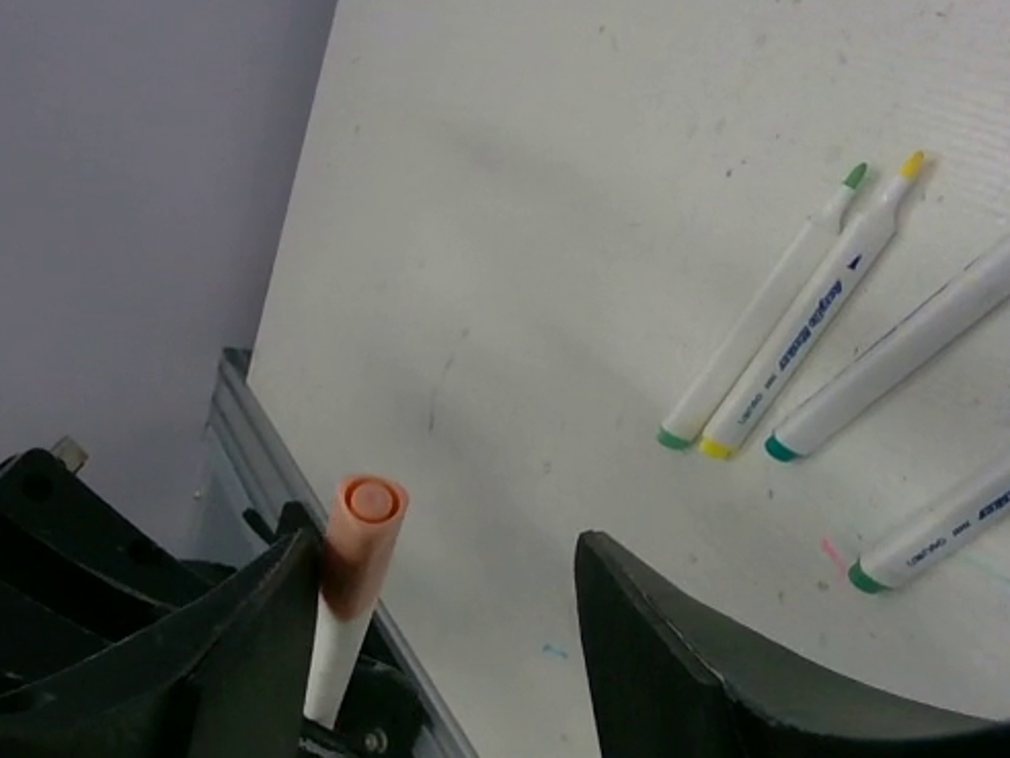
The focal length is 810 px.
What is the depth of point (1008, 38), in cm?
21.4
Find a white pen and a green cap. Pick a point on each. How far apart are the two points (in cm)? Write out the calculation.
White pen: pixel (873, 229), depth ≈ 23.6 cm
Green cap: pixel (859, 578), depth ≈ 23.2 cm
Offset in the image plane ≈ 10.2 cm
Depth offset = 23.6 - 23.2 = 0.4 cm
Distance = √(offset in the image plane² + depth offset²) = √(10.2² + 0.4²) = 10.2 cm
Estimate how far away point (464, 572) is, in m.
0.413
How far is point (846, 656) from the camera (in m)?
0.246
